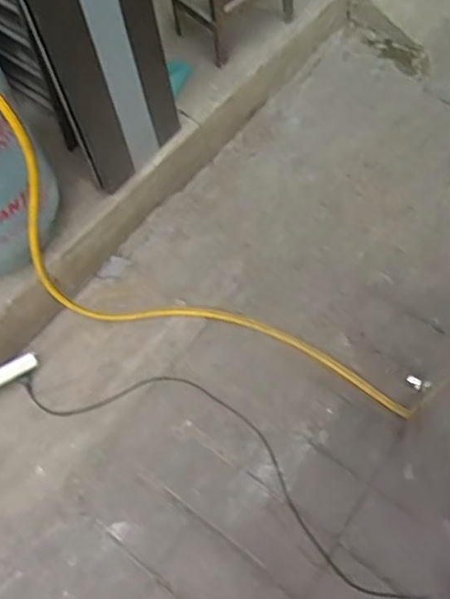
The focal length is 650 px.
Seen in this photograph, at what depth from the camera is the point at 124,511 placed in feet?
4.365

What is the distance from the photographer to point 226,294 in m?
1.528

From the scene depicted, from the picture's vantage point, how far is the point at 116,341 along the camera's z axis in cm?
149.6

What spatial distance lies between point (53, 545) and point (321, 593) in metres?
0.522

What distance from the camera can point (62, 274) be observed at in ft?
4.838

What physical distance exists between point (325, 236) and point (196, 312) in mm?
382

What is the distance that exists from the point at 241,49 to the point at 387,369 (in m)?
0.884

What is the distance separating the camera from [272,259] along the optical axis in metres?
1.572

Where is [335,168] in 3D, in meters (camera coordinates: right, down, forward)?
(0.298, -0.355, 1.732)

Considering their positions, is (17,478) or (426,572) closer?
(426,572)

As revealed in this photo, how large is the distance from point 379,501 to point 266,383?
0.337 m

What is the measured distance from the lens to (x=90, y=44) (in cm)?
119.8

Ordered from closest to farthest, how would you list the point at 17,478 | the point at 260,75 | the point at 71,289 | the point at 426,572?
1. the point at 426,572
2. the point at 17,478
3. the point at 71,289
4. the point at 260,75

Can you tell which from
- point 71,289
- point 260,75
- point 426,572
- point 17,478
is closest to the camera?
point 426,572

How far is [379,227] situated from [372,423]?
1.660 ft

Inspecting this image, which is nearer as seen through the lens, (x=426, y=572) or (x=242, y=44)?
(x=426, y=572)

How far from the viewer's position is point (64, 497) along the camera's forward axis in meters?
1.345

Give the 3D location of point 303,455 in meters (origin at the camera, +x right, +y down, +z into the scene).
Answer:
(0.165, 0.325, 1.374)

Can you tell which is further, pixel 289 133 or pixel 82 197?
pixel 289 133

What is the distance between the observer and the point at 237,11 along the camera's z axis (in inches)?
62.06

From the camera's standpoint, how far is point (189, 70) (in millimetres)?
1598

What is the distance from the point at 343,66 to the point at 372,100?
13.5cm

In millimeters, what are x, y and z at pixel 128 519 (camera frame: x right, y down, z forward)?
(-188, 432, 1323)
